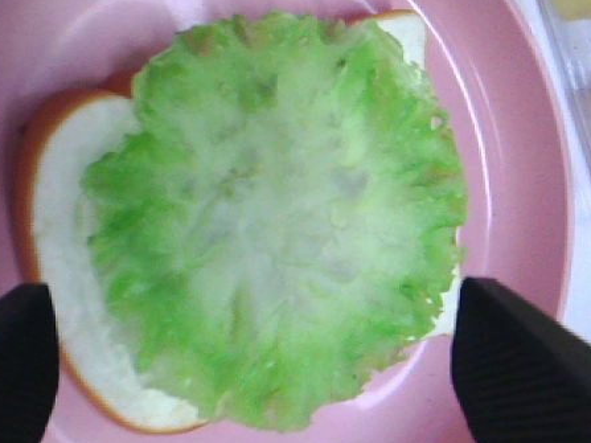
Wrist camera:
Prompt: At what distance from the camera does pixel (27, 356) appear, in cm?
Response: 10.5cm.

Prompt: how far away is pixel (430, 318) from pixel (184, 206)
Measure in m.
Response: 0.090m.

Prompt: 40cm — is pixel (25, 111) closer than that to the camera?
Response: Yes.

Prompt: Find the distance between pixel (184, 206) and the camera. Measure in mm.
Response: 162mm.

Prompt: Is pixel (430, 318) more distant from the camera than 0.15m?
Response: Yes.

